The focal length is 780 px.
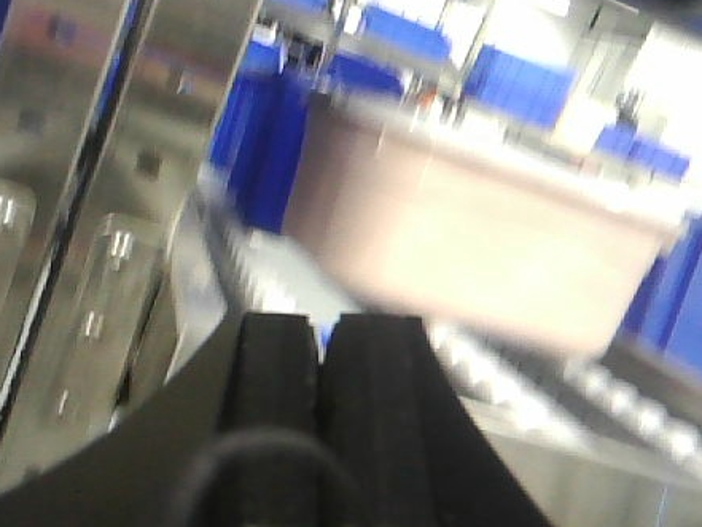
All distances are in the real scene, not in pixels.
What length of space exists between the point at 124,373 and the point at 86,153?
0.120 m

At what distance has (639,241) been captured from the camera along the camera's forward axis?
663 mm

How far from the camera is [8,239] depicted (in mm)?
378

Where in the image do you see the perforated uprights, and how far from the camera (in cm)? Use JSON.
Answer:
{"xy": [48, 153], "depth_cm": 36.7}

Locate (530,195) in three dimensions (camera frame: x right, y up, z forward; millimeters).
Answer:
(134, 52, 595)

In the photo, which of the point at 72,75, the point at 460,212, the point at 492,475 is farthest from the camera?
the point at 460,212

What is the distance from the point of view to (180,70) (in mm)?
378

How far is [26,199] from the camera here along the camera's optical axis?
0.373m

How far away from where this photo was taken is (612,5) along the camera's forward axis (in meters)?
0.991

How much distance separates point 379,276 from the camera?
0.598 metres

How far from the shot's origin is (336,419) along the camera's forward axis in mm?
89

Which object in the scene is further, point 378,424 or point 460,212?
point 460,212

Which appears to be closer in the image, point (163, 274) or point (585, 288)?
point (163, 274)

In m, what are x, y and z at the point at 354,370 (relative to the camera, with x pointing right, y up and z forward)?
(0.000, -0.013, 0.098)

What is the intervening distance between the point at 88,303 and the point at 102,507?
35.9 cm

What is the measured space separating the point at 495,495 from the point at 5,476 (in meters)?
0.407

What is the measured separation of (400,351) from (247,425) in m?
0.025

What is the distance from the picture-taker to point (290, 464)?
0.079 meters
